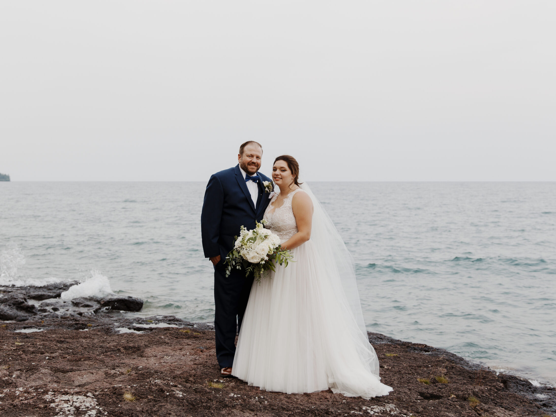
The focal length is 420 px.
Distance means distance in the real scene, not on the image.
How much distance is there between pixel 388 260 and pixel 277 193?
50.8 feet

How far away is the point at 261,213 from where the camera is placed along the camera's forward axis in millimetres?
5108

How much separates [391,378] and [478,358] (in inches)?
157

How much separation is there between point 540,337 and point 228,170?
891cm

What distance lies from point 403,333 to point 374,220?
3045cm

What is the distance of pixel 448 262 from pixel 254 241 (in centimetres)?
1697

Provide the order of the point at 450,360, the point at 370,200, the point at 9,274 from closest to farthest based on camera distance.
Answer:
the point at 450,360 < the point at 9,274 < the point at 370,200

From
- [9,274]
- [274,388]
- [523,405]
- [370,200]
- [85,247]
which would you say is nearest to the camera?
[274,388]

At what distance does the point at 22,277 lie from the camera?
49.7 ft

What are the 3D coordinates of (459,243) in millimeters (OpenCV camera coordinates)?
(10664, 2063, 24893)

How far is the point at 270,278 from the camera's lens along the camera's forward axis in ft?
16.0

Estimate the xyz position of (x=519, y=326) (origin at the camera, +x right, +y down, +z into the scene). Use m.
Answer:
(6.04, 2.95, 10.59)

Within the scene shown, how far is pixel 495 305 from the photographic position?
12.6m

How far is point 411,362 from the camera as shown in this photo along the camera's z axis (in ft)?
21.8

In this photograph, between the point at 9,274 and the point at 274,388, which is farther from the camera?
the point at 9,274

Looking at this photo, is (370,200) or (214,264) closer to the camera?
(214,264)

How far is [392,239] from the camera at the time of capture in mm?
26706

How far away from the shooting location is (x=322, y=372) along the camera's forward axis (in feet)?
15.3

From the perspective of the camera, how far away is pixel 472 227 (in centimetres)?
3267

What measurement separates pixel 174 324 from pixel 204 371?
177 inches

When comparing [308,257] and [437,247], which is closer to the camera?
[308,257]

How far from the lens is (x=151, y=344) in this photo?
644 centimetres

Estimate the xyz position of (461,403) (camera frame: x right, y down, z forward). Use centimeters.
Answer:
(211, 225, 487)
